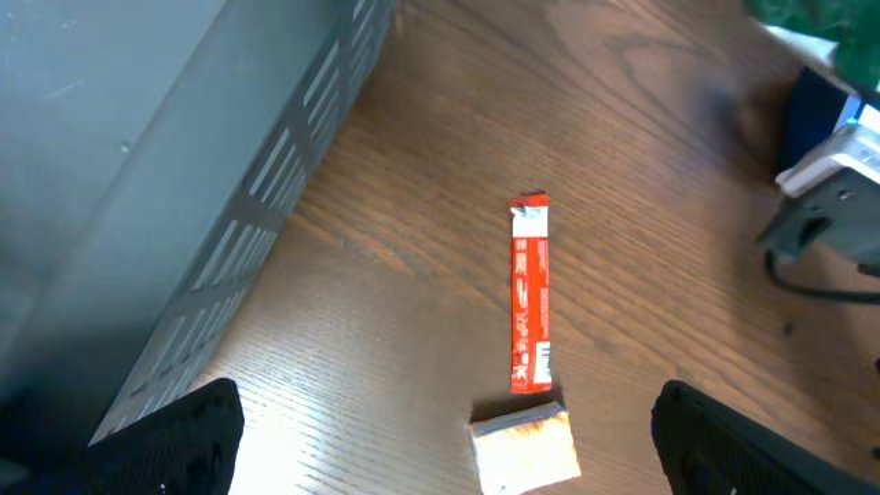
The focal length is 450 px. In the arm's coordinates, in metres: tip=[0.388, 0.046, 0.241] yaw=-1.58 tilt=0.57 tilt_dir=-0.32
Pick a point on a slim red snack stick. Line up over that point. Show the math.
Slim red snack stick: pixel (530, 206)
Spot straight below the gripper: (377, 317)
Gap right in the image ~ 0.119 m
Gap up in the image ~ 0.089 m
Image right, in the arm's axes = (cos(yaw), sin(yaw)) = (cos(-1.58), sin(-1.58)) = (-0.009, -1.000)
Image up, in the arm's axes = (-sin(yaw), cos(yaw)) = (1.000, -0.009)
Move = gap right * image right + gap up * image up = 0.119 * (-0.009, -1.000) + 0.089 * (1.000, -0.009) = (0.088, -0.120) m
Target = tip + move = (0.388, 0.046) + (0.088, -0.120) = (0.476, -0.074) m
Length of the move = sqrt(0.088**2 + (-0.120)**2) = 0.149 m
Lined up before the move (within 0.02 m)? 0.149 >= 0.02, so no
